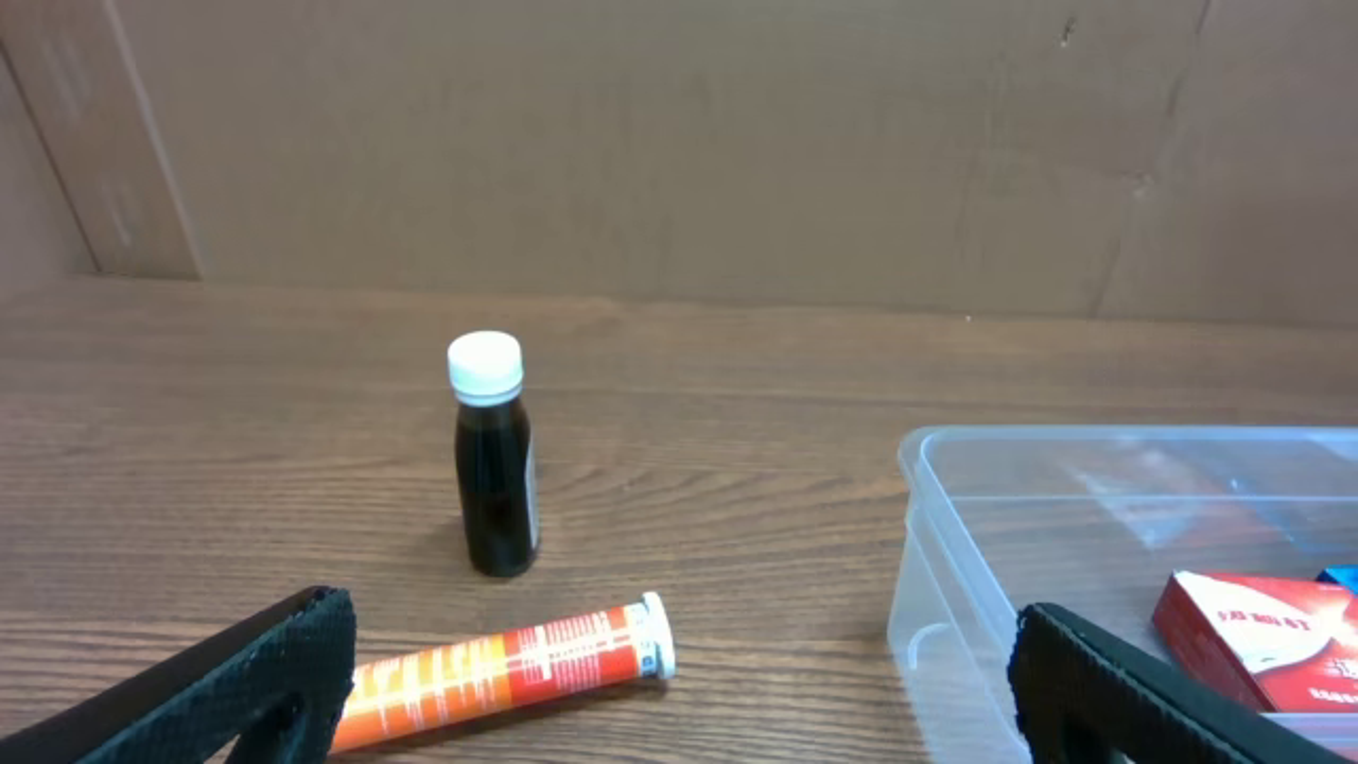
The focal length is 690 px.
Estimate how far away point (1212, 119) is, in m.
0.541
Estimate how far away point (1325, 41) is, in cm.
51.4
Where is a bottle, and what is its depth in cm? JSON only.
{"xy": [493, 446], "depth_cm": 29.1}
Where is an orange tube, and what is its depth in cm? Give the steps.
Location: (446, 686)
Edge pixels: (488, 637), (504, 708)
Apparent size = √((504 − 488)² + (708 − 637)²) = 73 px
Actual size ≈ 2.6 cm
Distance from the camera = focal length × actual size ÷ apparent size = 690 × 2.6 ÷ 73 = 24.6 cm
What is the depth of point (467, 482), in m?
0.300
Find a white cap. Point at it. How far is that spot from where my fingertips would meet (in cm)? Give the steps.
Where the fingertips would meet: pixel (676, 629), depth ≈ 9.5 cm
White cap: pixel (482, 351), depth ≈ 28.5 cm
Ahead = object depth − fingertip depth = 28.5 − 9.5 = 19.0 cm
Right of the fingertips ≈ -8.2 cm
Down from the fingertips ≈ -4.8 cm
Straight-line distance = √(ahead² + right² + down²) = √(19.0² + (-8.2)² + (-4.8)²) = 21.2 cm
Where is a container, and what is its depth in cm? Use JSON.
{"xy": [1057, 516], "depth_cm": 28.3}
